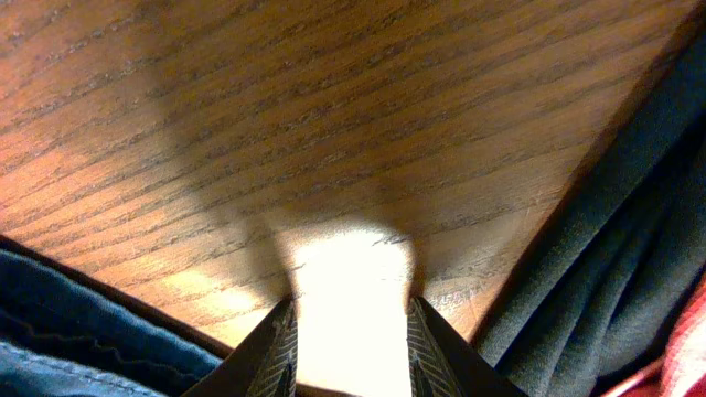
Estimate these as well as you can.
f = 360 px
Prompt: does the gripper need to shift left to line up with the navy garment at pixel (601,287)
(Y/N)
Response: N

Prompt: need the TCP aimed at the navy garment at pixel (601,287), camera frame up or down?
Response: up

Prompt: the depth at the navy garment at pixel (601,287)?
Response: 0.079 m

